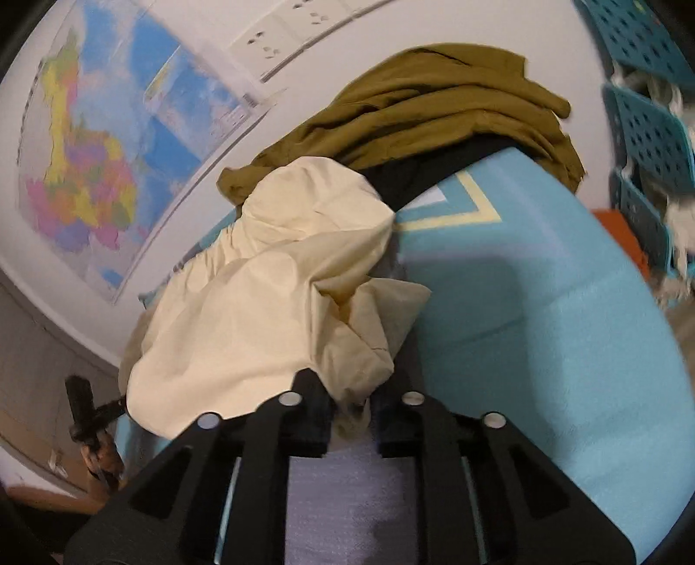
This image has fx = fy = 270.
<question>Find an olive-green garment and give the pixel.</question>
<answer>[435, 109]</answer>
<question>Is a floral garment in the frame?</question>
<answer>No.</answer>
